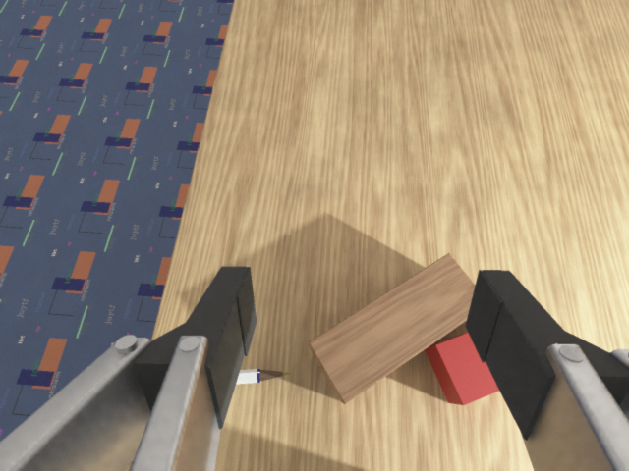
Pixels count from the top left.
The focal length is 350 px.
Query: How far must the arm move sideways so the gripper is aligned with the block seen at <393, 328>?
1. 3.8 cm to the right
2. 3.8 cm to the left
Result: 1.
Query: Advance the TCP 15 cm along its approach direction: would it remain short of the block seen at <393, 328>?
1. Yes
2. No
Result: 2.
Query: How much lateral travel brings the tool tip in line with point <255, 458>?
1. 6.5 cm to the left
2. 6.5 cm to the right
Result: 1.
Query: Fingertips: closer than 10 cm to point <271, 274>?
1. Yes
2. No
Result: 2.
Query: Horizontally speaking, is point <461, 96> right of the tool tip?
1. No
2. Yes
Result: 2.
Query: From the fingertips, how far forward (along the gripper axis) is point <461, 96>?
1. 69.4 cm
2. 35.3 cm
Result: 2.
